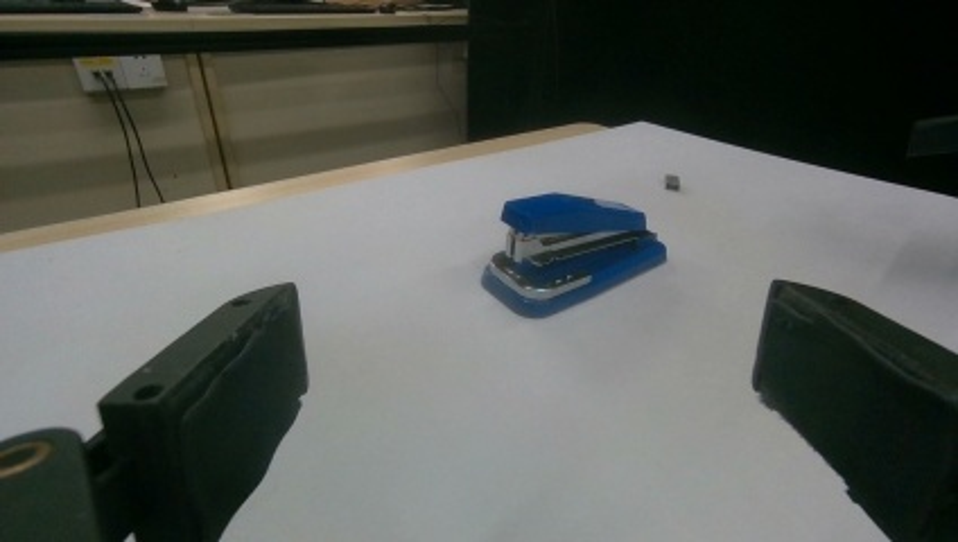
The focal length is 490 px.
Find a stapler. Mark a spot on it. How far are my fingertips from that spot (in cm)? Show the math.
Where the fingertips would meet: at (521, 303), depth ≈ 11.4 cm
Stapler: at (579, 242), depth ≈ 31.6 cm
Forward = object depth - fingertip depth = 31.6 - 11.4 = 20.2 cm
Right of the fingertips ≈ 5.5 cm
Down from the fingertips ≈ -2.6 cm
Straight-line distance = √(forward² + right² + down²) = √(20.2² + 5.5² + (-2.6)²) = 21.1 cm
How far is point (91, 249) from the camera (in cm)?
33.9
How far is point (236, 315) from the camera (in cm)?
7.3
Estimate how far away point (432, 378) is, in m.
0.243
